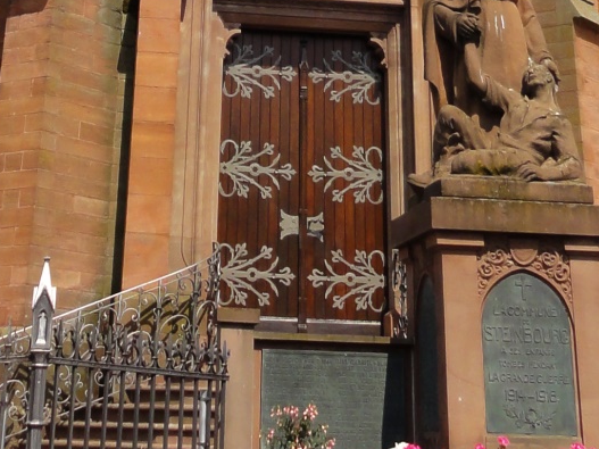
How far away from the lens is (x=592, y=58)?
12301mm

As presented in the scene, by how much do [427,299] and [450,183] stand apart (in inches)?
34.2

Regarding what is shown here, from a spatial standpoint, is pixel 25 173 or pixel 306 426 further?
pixel 25 173

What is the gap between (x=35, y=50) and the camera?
35.9 ft

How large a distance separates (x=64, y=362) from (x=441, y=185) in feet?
9.59

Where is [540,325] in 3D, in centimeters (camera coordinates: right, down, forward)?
(166, 70, 597)

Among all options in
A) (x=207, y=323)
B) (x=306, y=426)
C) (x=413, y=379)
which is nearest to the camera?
(x=306, y=426)

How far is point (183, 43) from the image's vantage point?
11.9 meters

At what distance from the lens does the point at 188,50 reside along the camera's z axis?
38.9 ft

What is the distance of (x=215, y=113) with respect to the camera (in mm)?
12033

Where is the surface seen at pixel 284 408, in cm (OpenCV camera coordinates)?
(-12, 146, 665)

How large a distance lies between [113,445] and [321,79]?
6781 mm

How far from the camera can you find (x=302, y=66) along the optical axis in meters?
12.8

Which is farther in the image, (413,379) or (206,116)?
(206,116)

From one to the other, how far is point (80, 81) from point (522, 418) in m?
7.66

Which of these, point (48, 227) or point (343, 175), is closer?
point (48, 227)

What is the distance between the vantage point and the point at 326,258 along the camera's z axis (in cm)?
1213

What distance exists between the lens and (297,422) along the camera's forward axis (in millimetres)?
5692

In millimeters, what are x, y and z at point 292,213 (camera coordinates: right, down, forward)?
(-105, -164, 12252)

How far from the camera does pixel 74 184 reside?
35.5ft

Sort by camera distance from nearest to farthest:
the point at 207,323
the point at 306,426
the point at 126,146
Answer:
the point at 306,426 < the point at 207,323 < the point at 126,146

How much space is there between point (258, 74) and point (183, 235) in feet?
9.61

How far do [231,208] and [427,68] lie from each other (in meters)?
5.55
